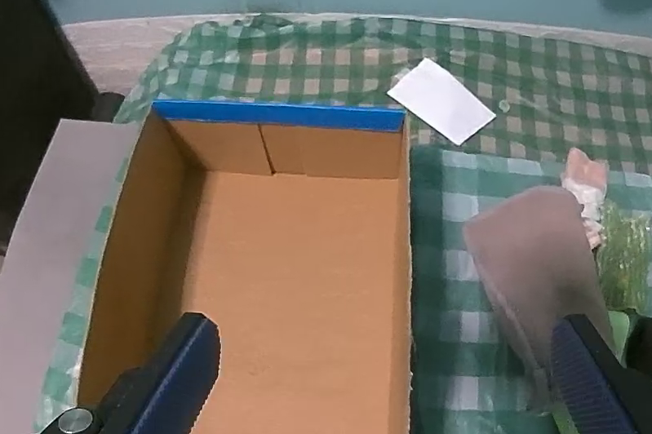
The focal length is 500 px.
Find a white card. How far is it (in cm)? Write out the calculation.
Position in the image: (428, 90)
Edge pixels: (406, 74), (478, 130)
Size in the image = √((478 - 406)² + (130 - 74)²) = 91 px
Actual size ≈ 18.4 cm
Distance from the camera = focal length × actual size / size in the image = 500 × 18.4 / 91 = 101.1 cm
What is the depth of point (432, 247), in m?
0.466
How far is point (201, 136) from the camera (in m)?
0.444
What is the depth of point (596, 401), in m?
0.087
